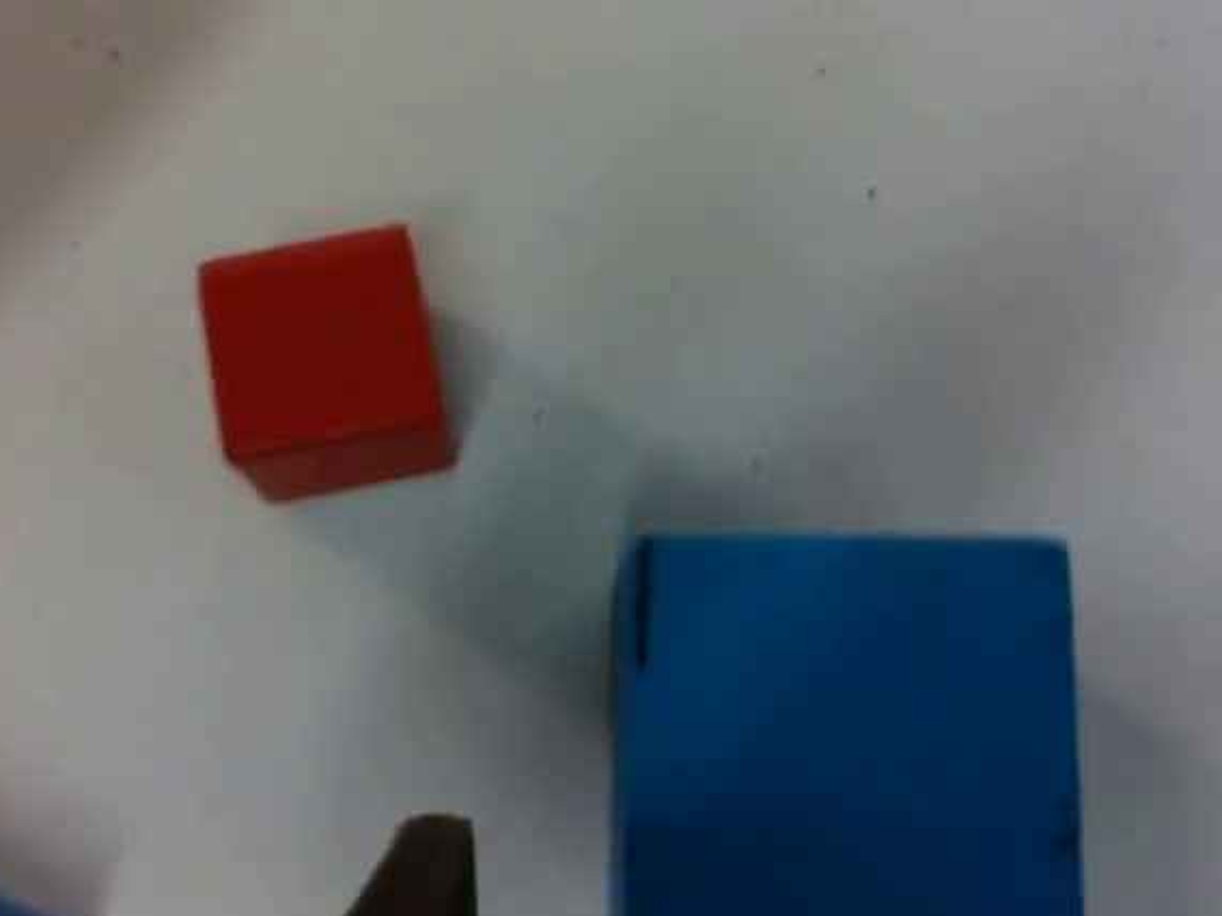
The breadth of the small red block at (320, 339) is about three centimetres.
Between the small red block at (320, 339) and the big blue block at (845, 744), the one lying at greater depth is the small red block.
